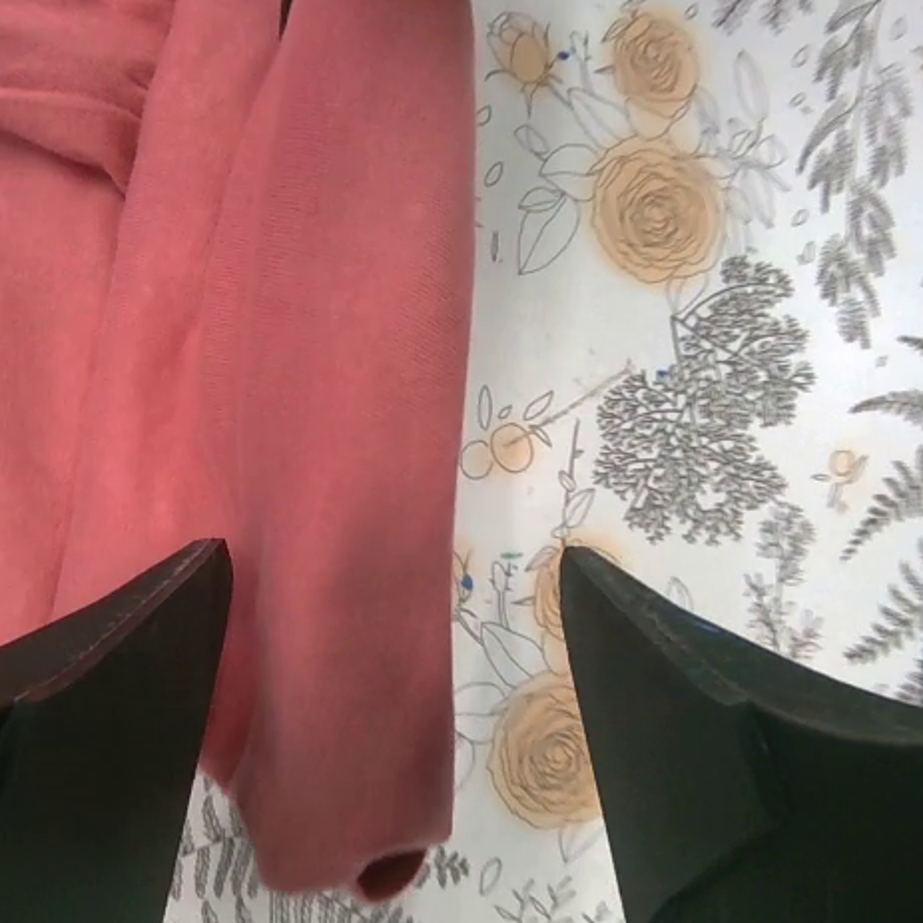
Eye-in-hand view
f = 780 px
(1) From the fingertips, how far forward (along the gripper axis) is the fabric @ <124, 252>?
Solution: ~2.2 inches
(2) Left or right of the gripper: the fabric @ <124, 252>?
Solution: left
